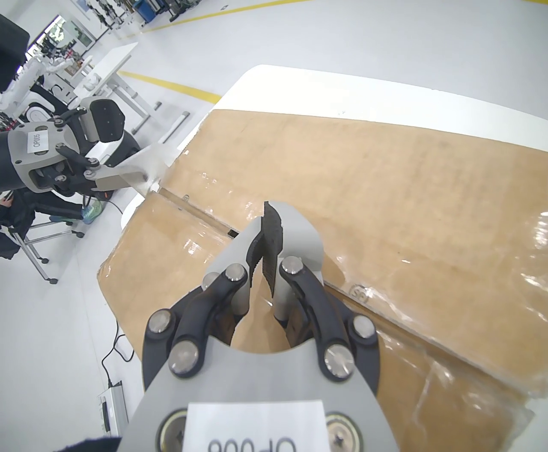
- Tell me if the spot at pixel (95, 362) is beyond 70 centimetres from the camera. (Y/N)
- Y
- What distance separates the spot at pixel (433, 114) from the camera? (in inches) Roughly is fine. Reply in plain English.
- The range from the camera to the spot at pixel (433, 114) is 11 inches.
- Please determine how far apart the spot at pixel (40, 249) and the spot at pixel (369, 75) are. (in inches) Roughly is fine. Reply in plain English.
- The straight-line distance between the spot at pixel (40, 249) and the spot at pixel (369, 75) is 134 inches.
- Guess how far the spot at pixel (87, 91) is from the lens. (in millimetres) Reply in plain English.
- Measured from the camera, the spot at pixel (87, 91) is 1294 millimetres away.
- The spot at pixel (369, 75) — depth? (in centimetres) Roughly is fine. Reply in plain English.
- In this image, the depth of the spot at pixel (369, 75) is roughly 117 centimetres.
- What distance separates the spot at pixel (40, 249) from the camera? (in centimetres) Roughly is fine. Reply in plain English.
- From where the picture was taken, the spot at pixel (40, 249) is about 209 centimetres away.
